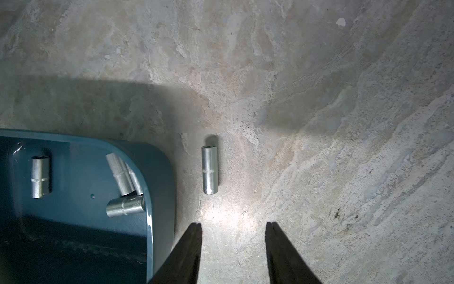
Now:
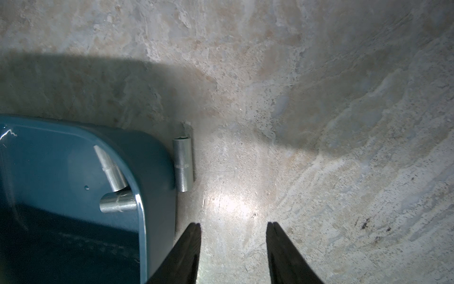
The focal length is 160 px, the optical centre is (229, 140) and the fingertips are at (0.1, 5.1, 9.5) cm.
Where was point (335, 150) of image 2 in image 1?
[307, 152]
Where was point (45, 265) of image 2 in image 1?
[51, 270]
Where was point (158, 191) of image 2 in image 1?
[161, 194]
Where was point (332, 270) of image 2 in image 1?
[313, 257]
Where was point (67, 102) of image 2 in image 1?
[77, 119]
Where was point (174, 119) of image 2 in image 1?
[173, 131]
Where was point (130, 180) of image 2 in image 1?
[141, 184]
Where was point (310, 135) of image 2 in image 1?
[286, 140]
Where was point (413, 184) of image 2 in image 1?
[371, 177]
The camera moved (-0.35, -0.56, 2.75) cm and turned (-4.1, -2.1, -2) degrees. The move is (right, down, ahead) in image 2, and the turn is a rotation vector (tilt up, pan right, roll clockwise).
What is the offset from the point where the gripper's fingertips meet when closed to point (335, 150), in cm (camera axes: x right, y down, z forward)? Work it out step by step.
Match in image 1: (307, 152)
Lens distortion: small
Corrected for the turn = (307, 152) rotated by (4.1, 2.1, 2) degrees = (314, 144)
Disparity in x = 314 - 335 = -21 px
Pixels from centre = 314 - 229 = 85 px
Depth = (focal length · move right - pixels from centre · move ahead) / disparity = (160 · (-0.35) - 85 · 2.75) / (-21) = (-56 - 233.75) / (-21) = -289.75 / (-21) = 13.8 cm
Right of the camera = (x - centre x) · depth / focal length = (335 - 229) · 13.8 / 160 = 9.1 cm
Down from the camera = (y - centre y) · depth / focal length = (150 - 140) · 13.8 / 160 = 0.9 cm
From the fingertips = (right, down, depth) - fingertips = (9.1, 0.9, 13.8) - (0.1, 5.1, 9.5) = (9.0, -4.2, 4.3) cm
If I closed now, would that point be between the fingertips? no
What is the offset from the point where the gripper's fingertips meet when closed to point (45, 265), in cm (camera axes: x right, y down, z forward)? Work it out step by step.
Match in image 1: (51, 270)
Lens distortion: small
Corrected for the turn = (51, 270) rotated by (4.1, 2.1, 2) degrees = (68, 242)
Disparity in x = 68 - 45 = 23 px
Pixels from centre = 68 - 229 = -161 px
Depth = (focal length · move right - pixels from centre · move ahead) / disparity = (160 · (-0.35) - (-161) · 2.75) / 23 = (-56 - (-442.75)) / 23 = 386.75 / 23 = 16.8 cm
Right of the camera ≈ -19.5 cm
Down from the camera ≈ 12.3 cm
From the fingertips = (right, down, depth) - fingertips = (-19.5, 12.3, 16.8) - (0.1, 5.1, 9.5) = (-19.6, 7.2, 7.3) cm
If I closed now, would that point be between the fingertips? no
